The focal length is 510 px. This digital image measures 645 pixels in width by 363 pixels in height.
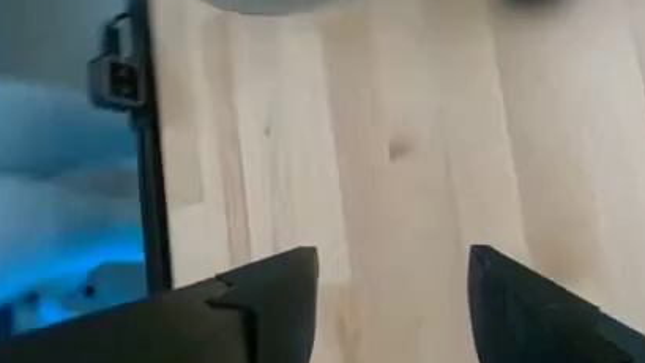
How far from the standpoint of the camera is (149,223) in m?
0.52

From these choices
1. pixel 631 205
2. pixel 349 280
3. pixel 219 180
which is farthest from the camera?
pixel 219 180

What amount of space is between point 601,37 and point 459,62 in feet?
0.33

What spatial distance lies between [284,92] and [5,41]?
1.94 meters

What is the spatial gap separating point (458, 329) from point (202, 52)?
13.68 inches

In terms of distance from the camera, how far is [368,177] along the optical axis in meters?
0.42

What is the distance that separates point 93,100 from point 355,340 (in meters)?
0.33

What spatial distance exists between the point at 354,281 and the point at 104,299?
1.24 meters

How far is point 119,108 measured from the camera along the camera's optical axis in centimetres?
49.8

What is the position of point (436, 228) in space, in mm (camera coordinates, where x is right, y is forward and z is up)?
(89, 396, -36)

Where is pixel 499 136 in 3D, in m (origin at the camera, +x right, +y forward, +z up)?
(0.133, 0.380, 0.034)

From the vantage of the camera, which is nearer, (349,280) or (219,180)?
(349,280)

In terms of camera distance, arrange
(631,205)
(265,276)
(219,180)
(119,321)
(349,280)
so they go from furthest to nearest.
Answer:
(219,180), (349,280), (631,205), (265,276), (119,321)

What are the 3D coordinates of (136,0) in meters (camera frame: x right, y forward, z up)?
(-0.197, 0.542, 0.192)

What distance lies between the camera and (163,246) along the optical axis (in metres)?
0.51

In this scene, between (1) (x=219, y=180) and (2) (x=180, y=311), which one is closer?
(2) (x=180, y=311)

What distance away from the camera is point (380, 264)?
0.41m

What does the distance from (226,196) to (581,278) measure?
307 mm

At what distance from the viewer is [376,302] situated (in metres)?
0.41

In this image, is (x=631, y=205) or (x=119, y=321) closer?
(x=119, y=321)

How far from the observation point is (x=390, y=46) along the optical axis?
421 millimetres

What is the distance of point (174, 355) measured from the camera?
4.5 cm

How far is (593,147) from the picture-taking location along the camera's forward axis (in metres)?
0.35
